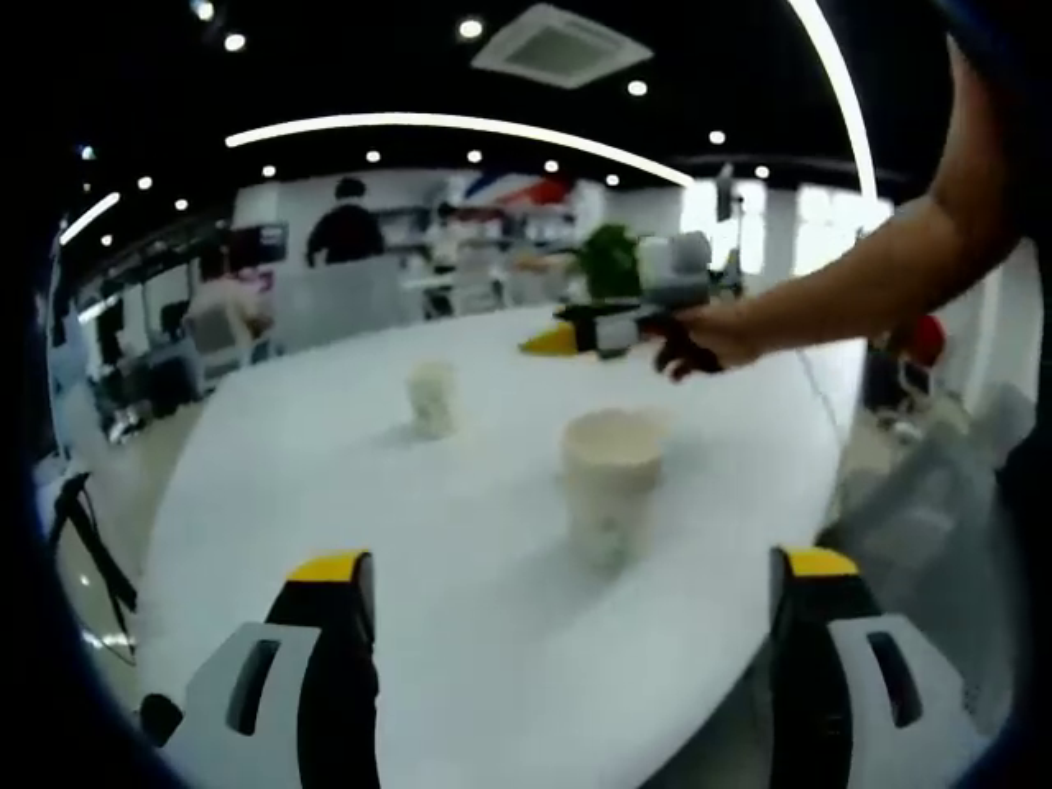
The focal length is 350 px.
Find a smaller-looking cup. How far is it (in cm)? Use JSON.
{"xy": [431, 398], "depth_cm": 40.3}
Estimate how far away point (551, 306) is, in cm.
140.4
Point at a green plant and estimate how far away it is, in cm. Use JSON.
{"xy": [612, 258], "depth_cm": 75.2}
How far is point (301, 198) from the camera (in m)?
3.132
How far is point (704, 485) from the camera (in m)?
0.348
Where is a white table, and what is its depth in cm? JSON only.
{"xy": [329, 477], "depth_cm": 33.9}
